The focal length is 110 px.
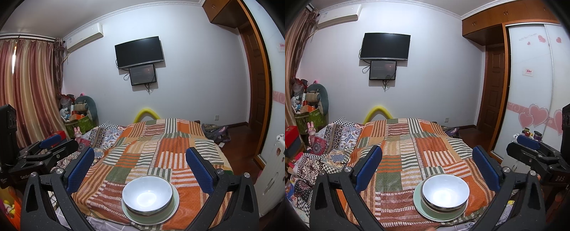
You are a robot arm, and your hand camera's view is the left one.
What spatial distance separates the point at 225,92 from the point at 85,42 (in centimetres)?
277.6

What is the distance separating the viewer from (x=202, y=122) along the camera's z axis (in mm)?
1717

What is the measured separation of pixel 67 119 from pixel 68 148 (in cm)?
191.2

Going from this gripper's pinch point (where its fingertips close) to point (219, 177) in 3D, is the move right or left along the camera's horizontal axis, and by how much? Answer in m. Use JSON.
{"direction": "right", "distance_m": 0.064}

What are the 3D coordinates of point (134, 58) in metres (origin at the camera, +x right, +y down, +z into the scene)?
(-0.081, -0.929, 1.537)

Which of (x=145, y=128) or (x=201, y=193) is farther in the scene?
(x=145, y=128)

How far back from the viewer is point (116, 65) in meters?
1.69

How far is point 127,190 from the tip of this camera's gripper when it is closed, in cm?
25.7

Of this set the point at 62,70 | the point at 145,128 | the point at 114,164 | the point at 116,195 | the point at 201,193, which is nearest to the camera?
the point at 201,193

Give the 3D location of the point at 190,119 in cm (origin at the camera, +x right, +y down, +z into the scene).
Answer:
(88.0, 1.4, 174.0)

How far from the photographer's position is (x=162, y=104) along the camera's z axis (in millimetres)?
1757

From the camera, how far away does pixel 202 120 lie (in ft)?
5.60

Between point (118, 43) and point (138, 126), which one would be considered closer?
point (138, 126)

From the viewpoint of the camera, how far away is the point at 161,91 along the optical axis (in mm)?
1693

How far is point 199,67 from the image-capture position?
1.45 meters

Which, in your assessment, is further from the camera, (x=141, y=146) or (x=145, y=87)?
(x=145, y=87)

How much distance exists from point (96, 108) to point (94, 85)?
1.499 ft

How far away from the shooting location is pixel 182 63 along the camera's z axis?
4.898 feet

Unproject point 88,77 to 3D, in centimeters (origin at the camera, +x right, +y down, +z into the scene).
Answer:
(-97.7, -77.1, 183.7)

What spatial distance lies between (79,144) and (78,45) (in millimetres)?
1935

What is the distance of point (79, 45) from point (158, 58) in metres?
1.59

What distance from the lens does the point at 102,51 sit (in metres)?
1.64

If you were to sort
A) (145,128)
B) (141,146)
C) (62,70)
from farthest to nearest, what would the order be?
(62,70) > (145,128) > (141,146)

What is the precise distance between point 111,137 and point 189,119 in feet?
4.36

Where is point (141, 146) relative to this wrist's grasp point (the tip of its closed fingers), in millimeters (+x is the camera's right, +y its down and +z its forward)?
(14, 136, 523)

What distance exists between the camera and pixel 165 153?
520 mm

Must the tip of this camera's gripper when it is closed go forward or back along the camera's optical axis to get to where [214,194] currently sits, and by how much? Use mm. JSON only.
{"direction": "back", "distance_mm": 81}
